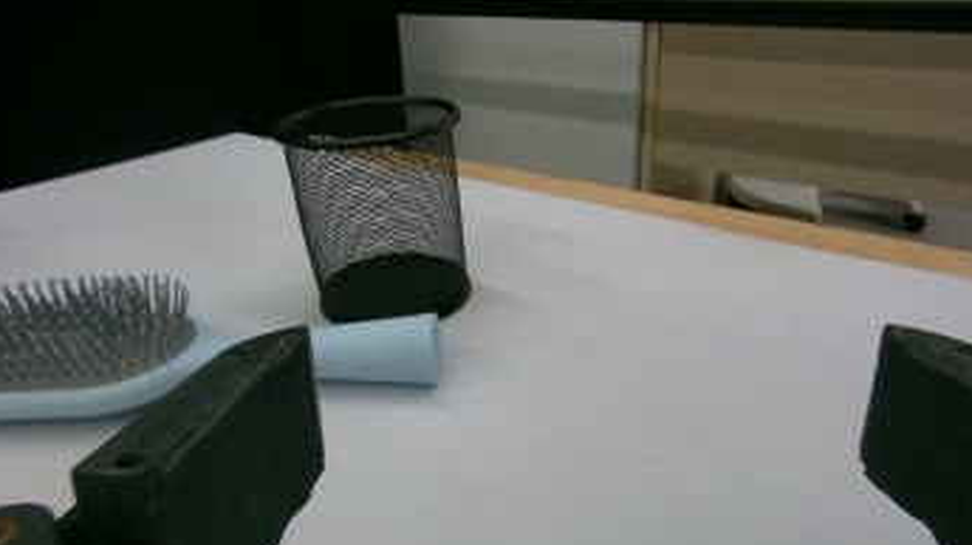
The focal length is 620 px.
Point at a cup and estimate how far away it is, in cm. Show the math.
Pixel: (371, 162)
Edge pixels: (300, 213), (458, 203)
Span in pixels = √((458 - 300)² + (213 - 203)²) = 158 px
Physical span ≈ 7.6 cm
Distance from the camera = focal length · physical span / span in pixels = 620 · 7.6 / 158 = 29.8 cm
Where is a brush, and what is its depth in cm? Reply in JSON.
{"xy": [66, 348], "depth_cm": 25.3}
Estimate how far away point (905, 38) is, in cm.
114.1
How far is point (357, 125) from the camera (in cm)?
32.6
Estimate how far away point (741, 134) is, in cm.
140.6
